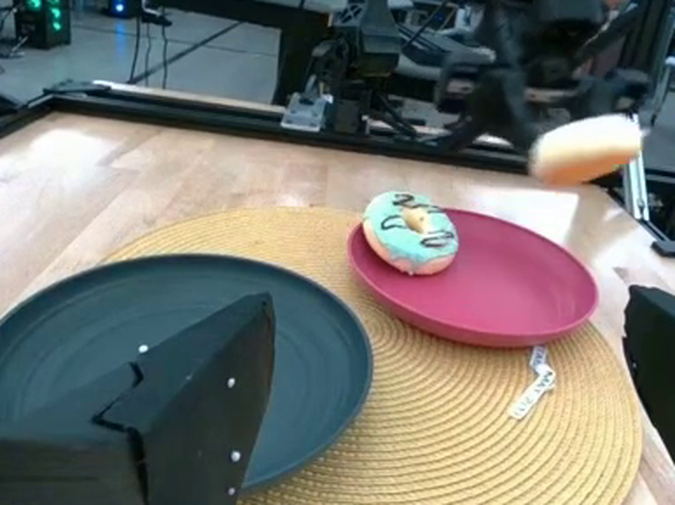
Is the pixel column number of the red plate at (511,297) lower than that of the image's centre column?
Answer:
no
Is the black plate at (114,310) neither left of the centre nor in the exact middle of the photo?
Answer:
no
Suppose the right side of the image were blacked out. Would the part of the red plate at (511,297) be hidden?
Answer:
yes
